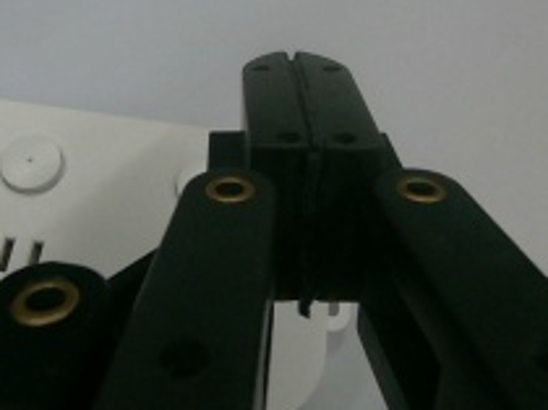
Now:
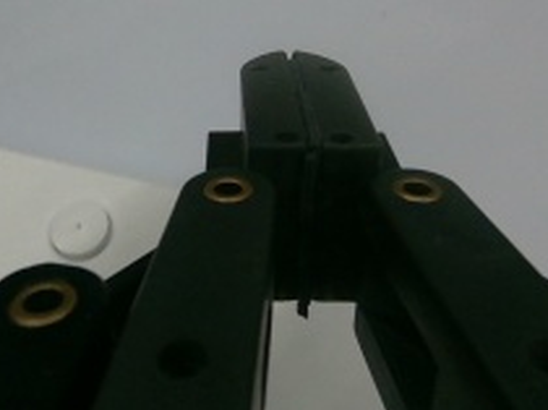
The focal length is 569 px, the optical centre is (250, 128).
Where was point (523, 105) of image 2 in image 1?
[324, 4]
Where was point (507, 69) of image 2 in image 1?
out of view
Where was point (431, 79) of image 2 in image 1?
out of view
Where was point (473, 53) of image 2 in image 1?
out of view
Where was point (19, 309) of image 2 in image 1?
on the gripper
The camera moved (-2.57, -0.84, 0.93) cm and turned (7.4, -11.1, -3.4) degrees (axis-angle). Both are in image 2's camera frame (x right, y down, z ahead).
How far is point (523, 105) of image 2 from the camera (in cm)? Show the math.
In image 1: (324, 4)
Lens distortion: small
Corrected for the turn = (324, 4) rotated by (-7.4, 11.1, 3.4) degrees = (443, 84)
Shift in x = 443 − 523 = -80 px
Pixels from centre = 443 − 250 = 193 px
Depth = (focal length × move right − pixels from centre × move ahead) / shift = (569 × (-2.57) − 193 × 0.93) / (-80) = (-1462.33 − 179.49) / (-80) = -1641.82 / (-80) = 20.5 cm
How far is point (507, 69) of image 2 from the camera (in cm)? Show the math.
In image 1: out of view, so can't triangulate
Depth by eye ≈ 21.1 cm
